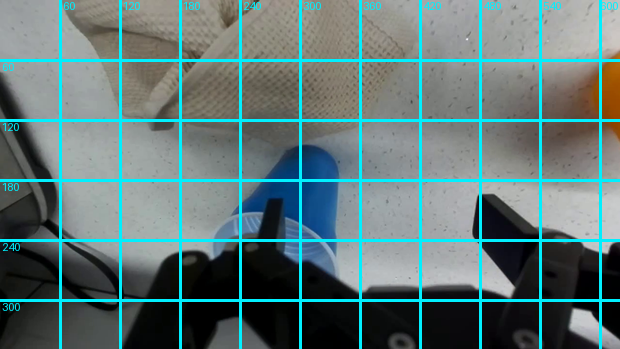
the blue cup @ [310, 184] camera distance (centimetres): 25.9
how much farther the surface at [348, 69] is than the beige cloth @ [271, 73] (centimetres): 3.7
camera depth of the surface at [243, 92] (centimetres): 20.3
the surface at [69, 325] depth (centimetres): 46.3
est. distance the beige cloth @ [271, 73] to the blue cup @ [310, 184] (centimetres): 8.8
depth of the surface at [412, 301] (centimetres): 9.2
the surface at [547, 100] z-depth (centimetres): 26.4
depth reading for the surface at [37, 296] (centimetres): 48.7
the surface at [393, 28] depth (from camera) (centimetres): 24.9
